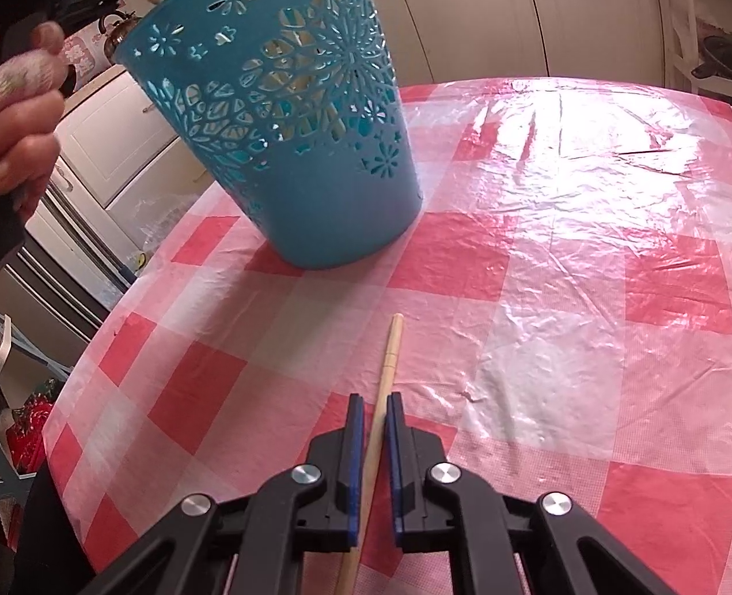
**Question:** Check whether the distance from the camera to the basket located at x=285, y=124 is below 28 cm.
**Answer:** Yes

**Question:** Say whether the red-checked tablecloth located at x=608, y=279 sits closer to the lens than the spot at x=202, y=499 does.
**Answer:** No

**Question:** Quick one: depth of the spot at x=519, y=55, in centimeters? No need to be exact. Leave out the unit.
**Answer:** 78

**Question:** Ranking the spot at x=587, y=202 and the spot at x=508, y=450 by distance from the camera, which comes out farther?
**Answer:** spot at x=587, y=202

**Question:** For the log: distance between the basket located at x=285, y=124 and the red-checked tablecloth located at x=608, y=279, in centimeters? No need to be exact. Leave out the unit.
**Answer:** 15

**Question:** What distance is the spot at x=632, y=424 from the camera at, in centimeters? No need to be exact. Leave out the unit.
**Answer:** 9

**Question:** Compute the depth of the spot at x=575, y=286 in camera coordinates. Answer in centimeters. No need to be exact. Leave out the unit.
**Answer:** 13

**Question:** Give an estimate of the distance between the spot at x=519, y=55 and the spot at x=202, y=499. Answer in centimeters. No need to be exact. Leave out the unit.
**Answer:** 115

